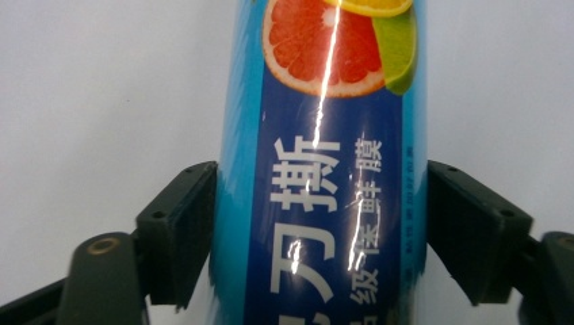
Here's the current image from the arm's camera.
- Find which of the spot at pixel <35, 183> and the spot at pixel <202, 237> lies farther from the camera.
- the spot at pixel <35, 183>
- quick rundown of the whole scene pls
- A black gripper is holding a shiny, rounded blue package with white Chinese characters and citrus fruit pictures on it. The background is a plain, pale surface with nothing else on it.
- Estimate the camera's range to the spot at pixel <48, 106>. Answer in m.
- 0.13 m
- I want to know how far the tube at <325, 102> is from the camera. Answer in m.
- 0.06 m
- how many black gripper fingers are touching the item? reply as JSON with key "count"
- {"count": 2}
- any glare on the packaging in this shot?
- Yes, there's a bright streak of glare running lengthwise down the shiny blue package.
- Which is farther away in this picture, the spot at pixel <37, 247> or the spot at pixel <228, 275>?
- the spot at pixel <37, 247>
